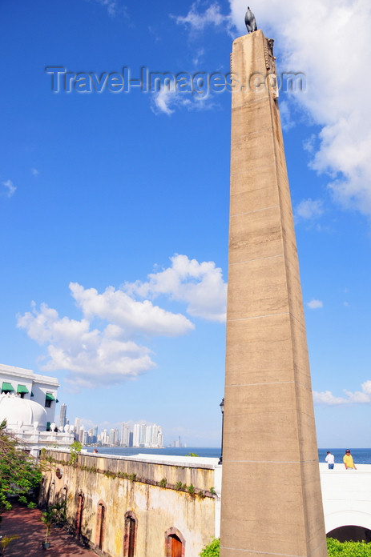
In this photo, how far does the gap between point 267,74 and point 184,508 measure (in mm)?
13584

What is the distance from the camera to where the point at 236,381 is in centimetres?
799

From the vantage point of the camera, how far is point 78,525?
23.9 meters

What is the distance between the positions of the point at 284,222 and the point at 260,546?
230 inches

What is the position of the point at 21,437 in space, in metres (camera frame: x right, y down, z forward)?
(-13.79, 13.35, 35.88)

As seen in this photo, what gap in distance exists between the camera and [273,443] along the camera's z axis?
7.29 meters

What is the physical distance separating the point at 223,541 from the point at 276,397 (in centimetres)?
264

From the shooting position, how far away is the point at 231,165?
32.0 ft

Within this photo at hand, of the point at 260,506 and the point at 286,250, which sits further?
the point at 286,250

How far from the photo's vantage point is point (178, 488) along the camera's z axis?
1511 cm

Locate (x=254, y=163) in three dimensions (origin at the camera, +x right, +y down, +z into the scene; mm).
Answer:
(1510, -2519, 9351)

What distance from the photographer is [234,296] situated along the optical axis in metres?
8.59

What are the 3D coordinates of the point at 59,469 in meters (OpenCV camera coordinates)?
(-8.60, 13.06, 29.21)

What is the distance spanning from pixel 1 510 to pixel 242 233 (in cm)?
1908

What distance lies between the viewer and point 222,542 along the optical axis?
7415mm

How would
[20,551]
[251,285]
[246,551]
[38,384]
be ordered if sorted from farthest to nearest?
[38,384] > [20,551] > [251,285] > [246,551]

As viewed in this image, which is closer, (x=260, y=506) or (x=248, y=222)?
(x=260, y=506)

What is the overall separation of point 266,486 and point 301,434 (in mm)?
1053

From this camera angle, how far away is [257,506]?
7.15 meters

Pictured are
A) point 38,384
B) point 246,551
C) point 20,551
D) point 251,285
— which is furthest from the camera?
point 38,384

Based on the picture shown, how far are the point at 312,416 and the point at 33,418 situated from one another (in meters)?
40.9

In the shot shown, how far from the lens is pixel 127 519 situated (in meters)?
18.5
